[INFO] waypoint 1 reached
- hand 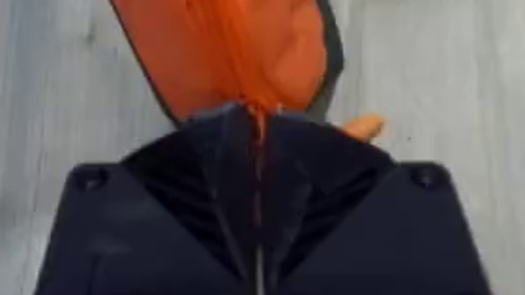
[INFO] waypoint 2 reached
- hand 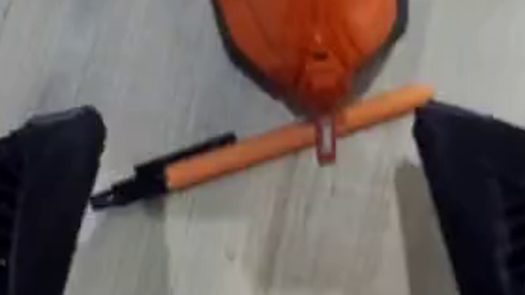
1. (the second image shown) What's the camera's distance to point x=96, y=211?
around 28.6 cm
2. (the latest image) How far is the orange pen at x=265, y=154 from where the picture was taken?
around 28.0 cm
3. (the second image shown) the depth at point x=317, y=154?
around 28.0 cm
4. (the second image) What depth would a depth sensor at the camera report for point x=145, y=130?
around 29.1 cm
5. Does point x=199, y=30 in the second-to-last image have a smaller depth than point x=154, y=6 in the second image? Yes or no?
yes
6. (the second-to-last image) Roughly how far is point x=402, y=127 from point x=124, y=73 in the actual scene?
around 12.1 cm
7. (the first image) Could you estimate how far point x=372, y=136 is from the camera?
around 28.1 cm
